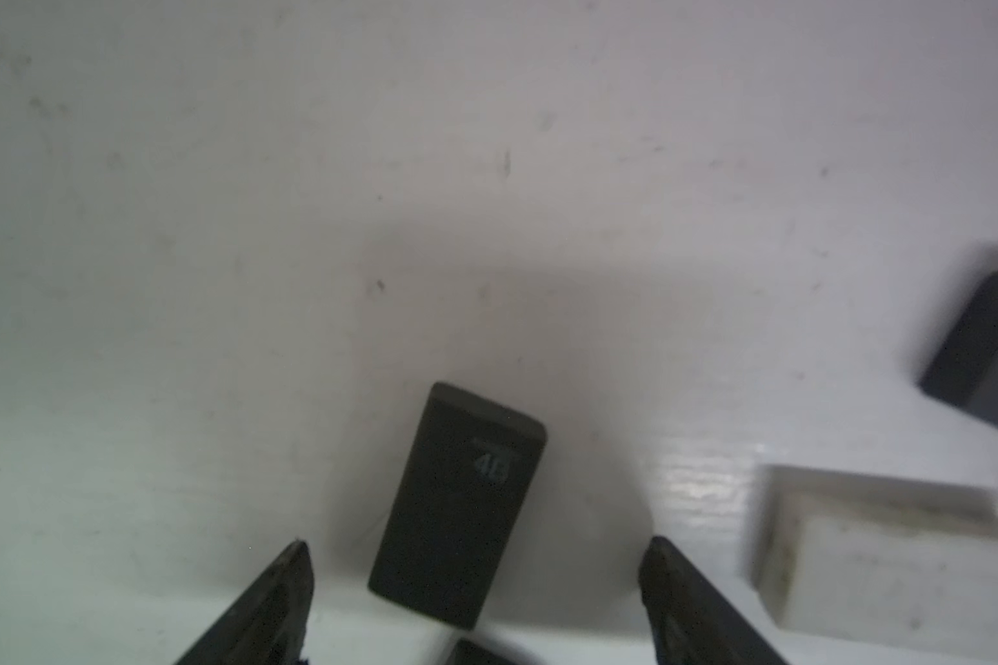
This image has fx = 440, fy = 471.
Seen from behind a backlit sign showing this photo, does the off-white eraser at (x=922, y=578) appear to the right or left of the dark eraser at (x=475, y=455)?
left

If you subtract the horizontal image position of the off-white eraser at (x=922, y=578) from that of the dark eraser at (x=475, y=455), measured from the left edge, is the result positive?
no

